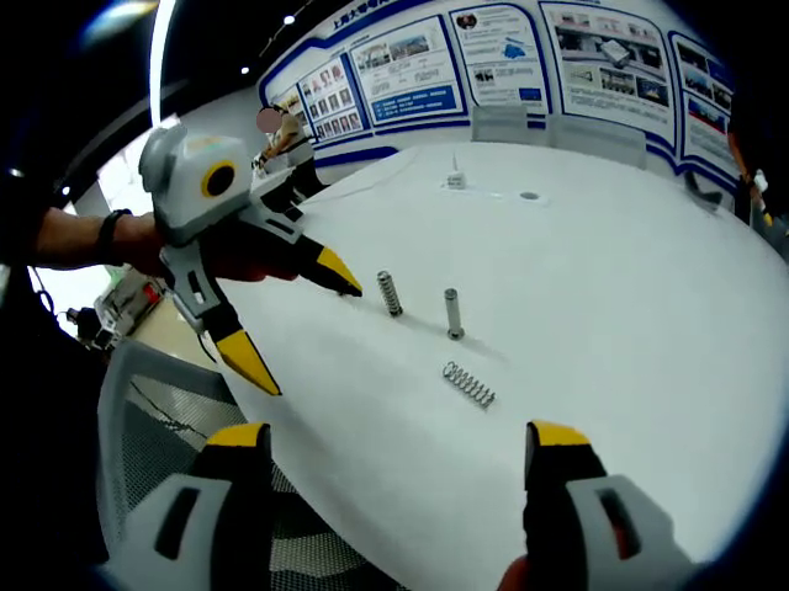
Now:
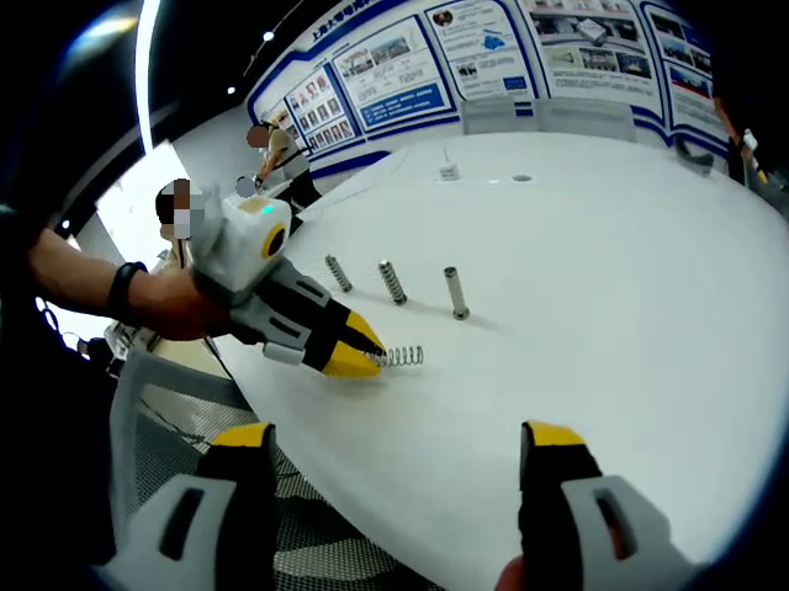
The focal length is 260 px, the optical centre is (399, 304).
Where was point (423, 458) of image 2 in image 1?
[407, 475]
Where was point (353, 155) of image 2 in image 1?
[359, 148]
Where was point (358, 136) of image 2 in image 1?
[366, 129]
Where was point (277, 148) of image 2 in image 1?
[287, 132]
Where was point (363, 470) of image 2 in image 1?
[348, 482]
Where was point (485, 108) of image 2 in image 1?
[497, 116]
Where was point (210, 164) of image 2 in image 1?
hidden
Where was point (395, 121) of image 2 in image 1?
[405, 118]
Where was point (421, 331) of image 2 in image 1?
[414, 346]
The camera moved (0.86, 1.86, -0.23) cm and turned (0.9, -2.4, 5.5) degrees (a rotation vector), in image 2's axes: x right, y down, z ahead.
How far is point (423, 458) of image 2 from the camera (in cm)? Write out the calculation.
Same point in image 1: (407, 475)
Lens distortion: too large to triangulate
Depth: about 17.1 cm
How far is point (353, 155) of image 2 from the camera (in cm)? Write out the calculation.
Same point in image 1: (359, 148)
Lens distortion: too large to triangulate
Depth: about 284.0 cm
